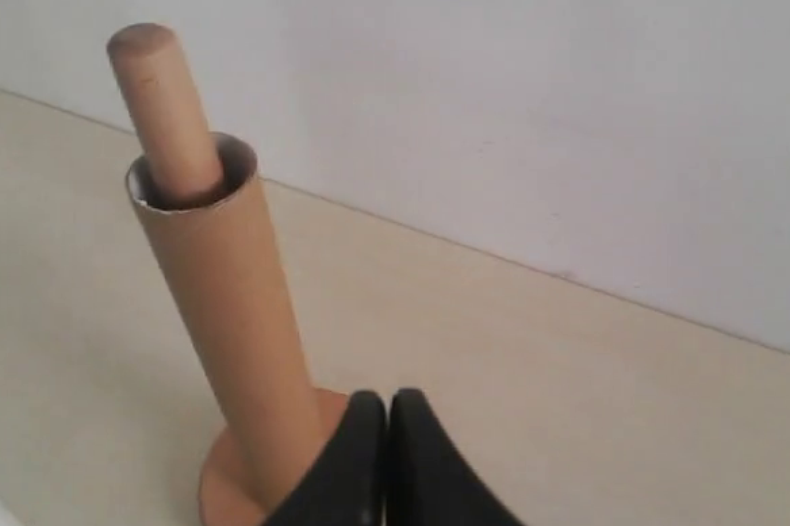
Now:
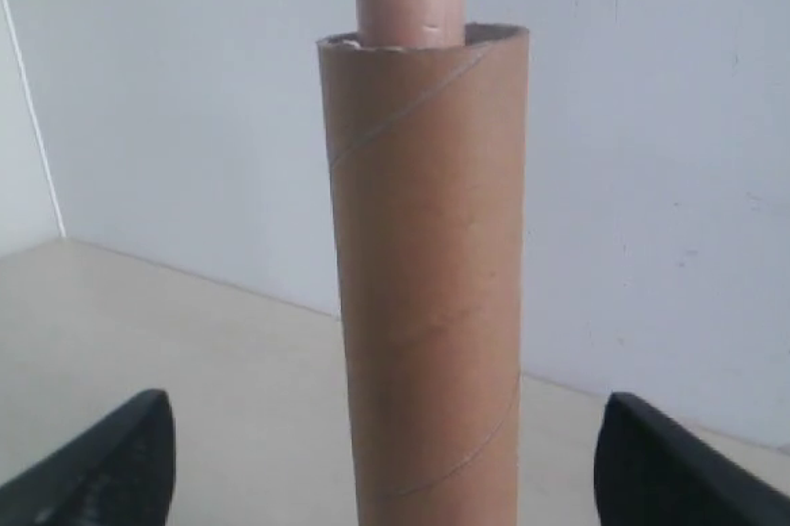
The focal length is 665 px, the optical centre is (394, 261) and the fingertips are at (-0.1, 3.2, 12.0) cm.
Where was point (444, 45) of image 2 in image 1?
[200, 189]
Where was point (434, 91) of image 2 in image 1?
[193, 230]
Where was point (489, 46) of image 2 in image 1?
[223, 203]
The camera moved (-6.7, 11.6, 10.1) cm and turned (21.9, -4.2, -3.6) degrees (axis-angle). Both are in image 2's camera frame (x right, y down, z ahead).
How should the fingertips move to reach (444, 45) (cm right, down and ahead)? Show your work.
Match in image 1: (200, 189)
Lens distortion: small
Without the rotation = (200, 189) rotated by (-21.9, 4.2, 3.6) degrees = (244, 436)
Shift in y = 436 − 45 = 391 px
Pixels from centre = 436 − 261 = 175 px
Depth = (focal length × move down − pixels from centre × move ahead) / shift = (665 × 11.6 − 175 × 10.1) / 391 = (7714 − 1767.5) / 391 = 5946.5 / 391 = 15.2 cm
Right of the camera = (x − centre x) × depth / focal length = (444 − 394) × 15.2 / 665 = 1.1 cm
Down from the camera = (y − centre y) × depth / focal length = (45 − 261) × 15.2 / 665 = -4.9 cm
From the fingertips = (right, down, depth) − fingertips = (1.1, -4.9, 15.2) − (-0.1, 3.2, 12.0) = (1.2, -8.1, 3.2) cm
Between the fingers? no
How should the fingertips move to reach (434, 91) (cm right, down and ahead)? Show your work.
Match in image 1: (193, 230)
Lens distortion: small
Without the rotation = (193, 230) rotated by (-21.9, 4.2, 3.6) degrees = (231, 479)
Shift in y = 479 − 91 = 388 px
Pixels from centre = 479 − 261 = 218 px
Depth = (focal length × move down − pixels from centre × move ahead) / shift = (665 × 11.6 − 218 × 10.1) / 388 = (7714 − 2201.8) / 388 = 5512.2 / 388 = 14.2 cm
Right of the camera = (x − centre x) × depth / focal length = (434 − 394) × 14.2 / 665 = 0.9 cm
Down from the camera = (y − centre y) × depth / focal length = (91 − 261) × 14.2 / 665 = -3.6 cm
From the fingertips = (right, down, depth) − fingertips = (0.9, -3.6, 14.2) − (-0.1, 3.2, 12.0) = (1.0, -6.8, 2.2) cm
Between the fingers? no
